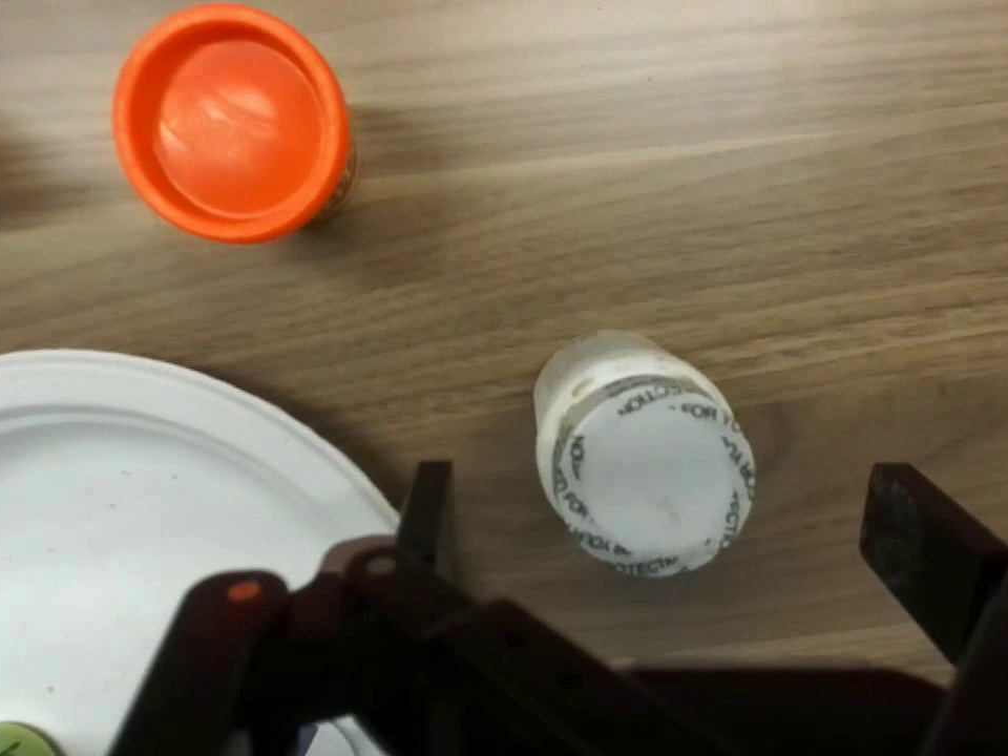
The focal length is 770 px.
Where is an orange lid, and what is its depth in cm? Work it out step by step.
Pixel: (231, 129)
Edge pixels: (123, 70), (339, 178)
Size in pixels = √((339 - 123)² + (178 - 70)²) = 241 px
Real size ≈ 5.1 cm
Depth = focal length × real size / size in pixels = 770 × 5.1 / 241 = 16.3 cm
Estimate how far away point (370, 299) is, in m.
0.23
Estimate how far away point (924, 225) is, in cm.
22.6
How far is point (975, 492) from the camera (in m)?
0.24
